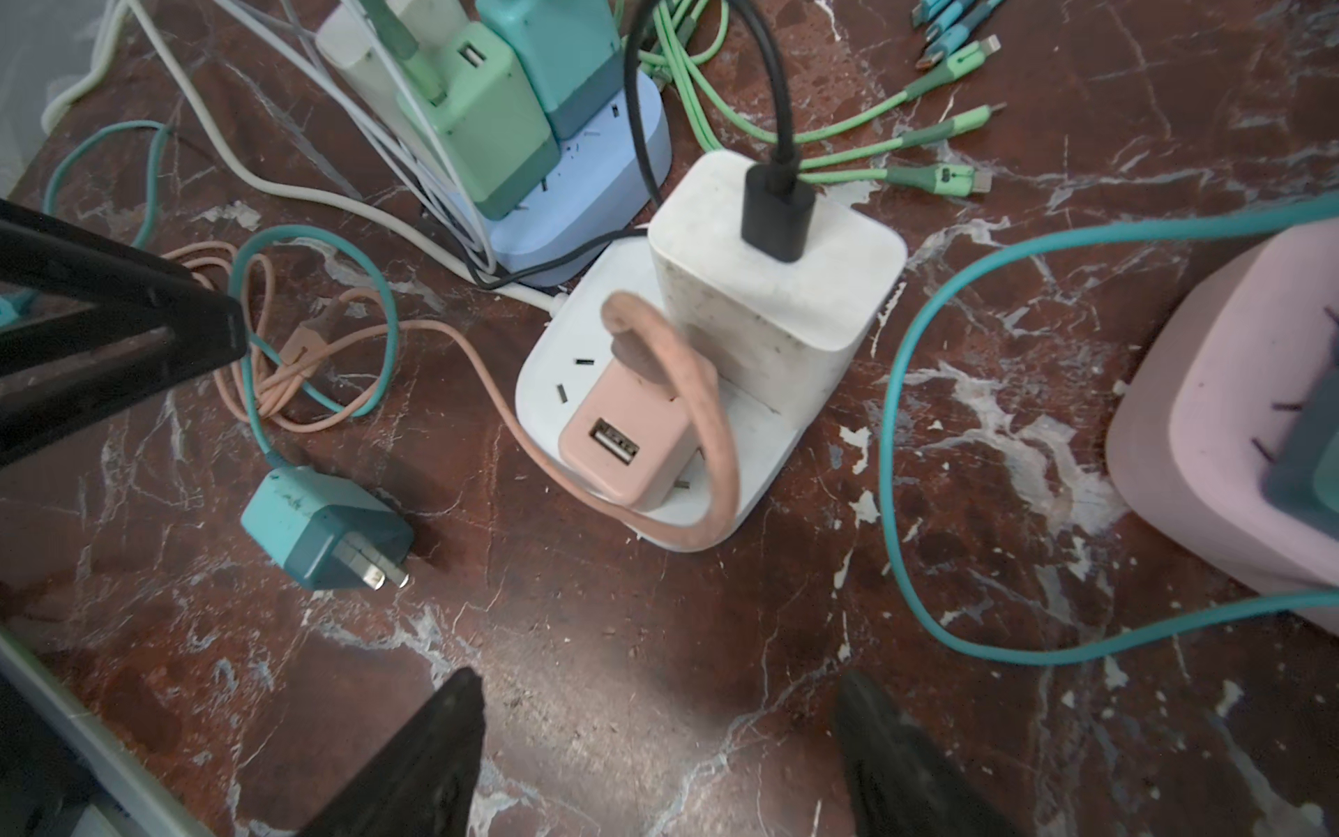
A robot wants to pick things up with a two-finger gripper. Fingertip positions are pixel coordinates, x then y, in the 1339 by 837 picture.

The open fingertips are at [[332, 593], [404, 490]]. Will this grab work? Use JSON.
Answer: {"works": true}

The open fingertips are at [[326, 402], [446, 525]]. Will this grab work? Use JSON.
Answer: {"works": false, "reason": "slips"}

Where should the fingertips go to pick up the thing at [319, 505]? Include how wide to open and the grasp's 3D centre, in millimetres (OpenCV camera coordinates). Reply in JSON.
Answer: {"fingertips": [[311, 618], [408, 455]], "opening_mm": 72, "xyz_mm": [-123, 45, 200]}

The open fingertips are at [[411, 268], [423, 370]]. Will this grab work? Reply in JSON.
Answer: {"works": false, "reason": "slips"}

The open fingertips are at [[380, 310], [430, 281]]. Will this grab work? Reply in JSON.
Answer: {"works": true}

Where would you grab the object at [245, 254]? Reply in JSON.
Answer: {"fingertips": [[275, 326], [423, 348]]}

